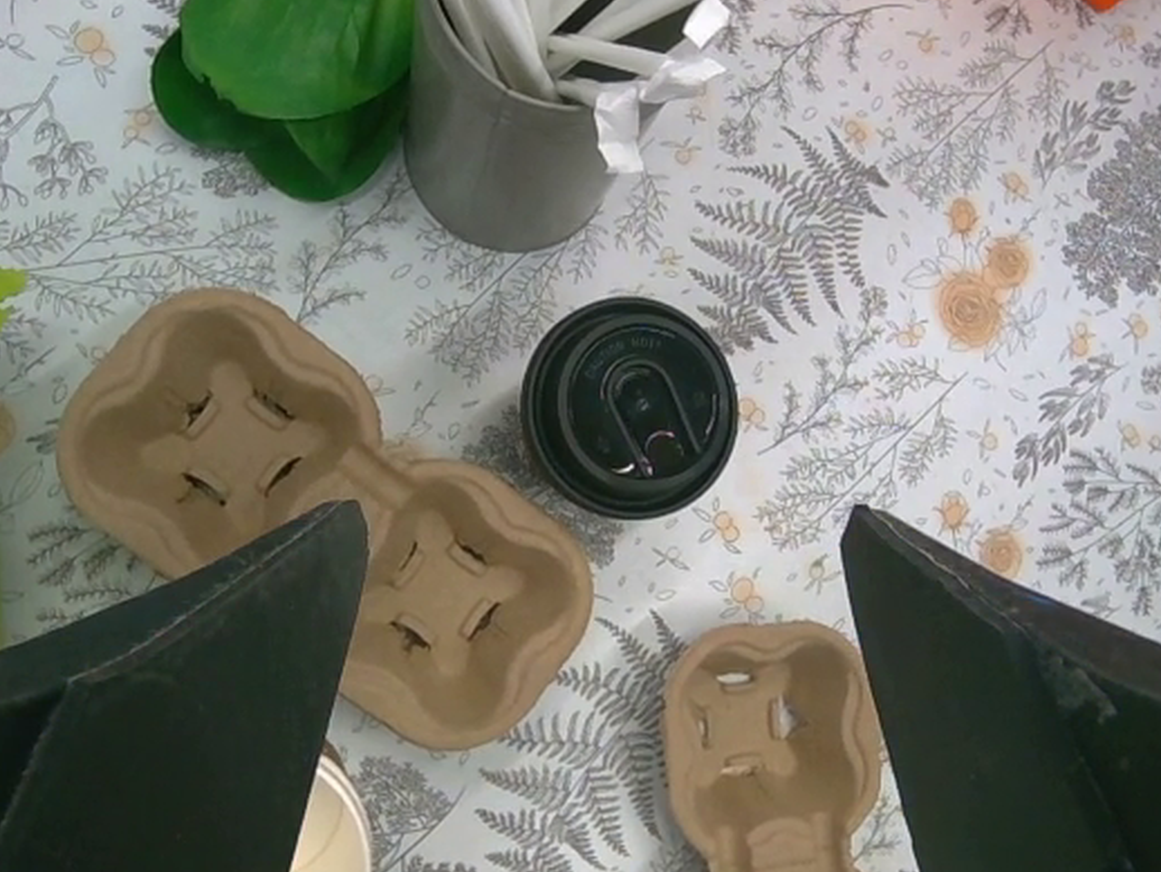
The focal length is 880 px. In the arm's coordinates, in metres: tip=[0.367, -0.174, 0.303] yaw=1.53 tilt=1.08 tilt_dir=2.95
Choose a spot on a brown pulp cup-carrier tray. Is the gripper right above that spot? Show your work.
Brown pulp cup-carrier tray: at (218, 422)
Going straight down, the gripper lands at: (457, 558)
Offset right in the image ≈ -0.103 m
Offset up in the image ≈ 0.057 m
Image right, in the arm's axes = (cos(yaw), sin(yaw)) = (cos(1.53), sin(1.53)) = (0.041, 0.999)
Image up, in the arm's axes = (-sin(yaw), cos(yaw)) = (-0.999, 0.041)
Move = offset right × image right + offset up × image up = -0.103 × (0.041, 0.999) + 0.057 × (-0.999, 0.041) = (-0.061, -0.101) m
Goal = tip + move = (0.367, -0.174) + (-0.061, -0.101) = (0.306, -0.275) m
Length of the move = √((-0.061)² + (-0.101)²) = 0.118 m
Lined up (within 0.02 m)? 0.118 ≥ 0.02, so no
